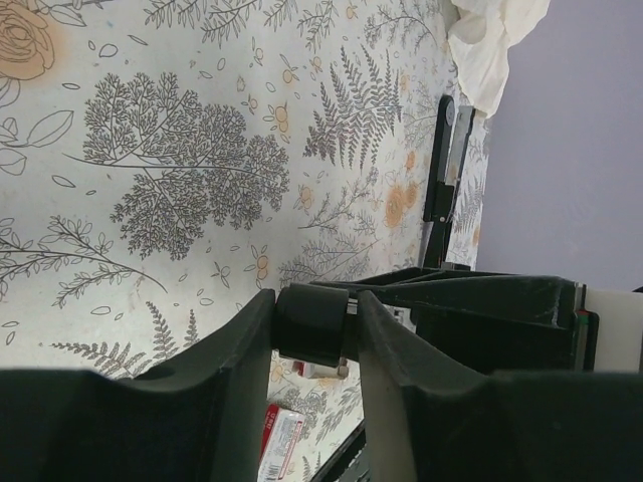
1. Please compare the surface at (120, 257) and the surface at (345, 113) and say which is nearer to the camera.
surface at (120, 257)
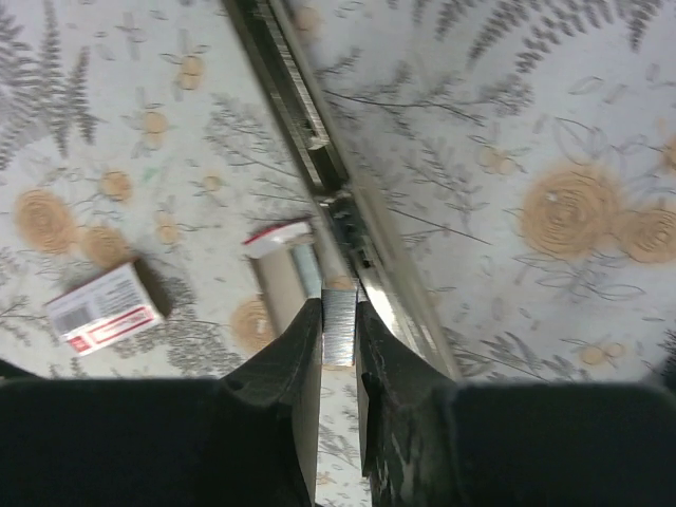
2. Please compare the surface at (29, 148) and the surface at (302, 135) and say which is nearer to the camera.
surface at (302, 135)
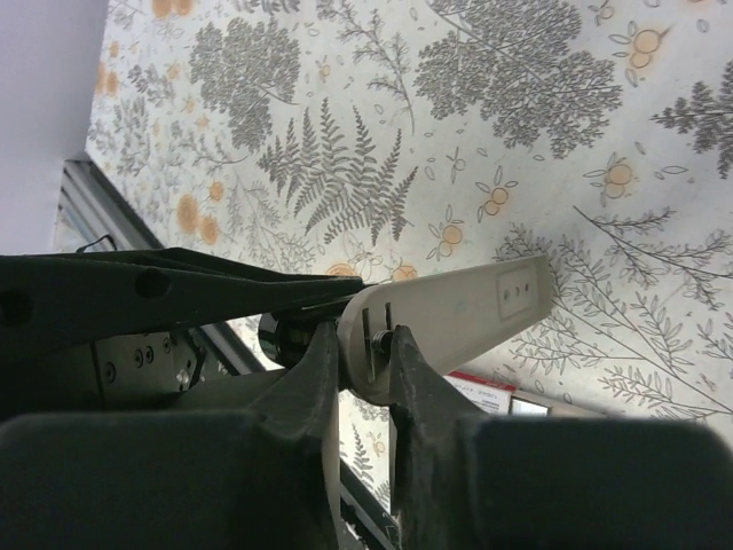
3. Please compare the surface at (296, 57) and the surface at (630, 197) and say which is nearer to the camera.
surface at (630, 197)
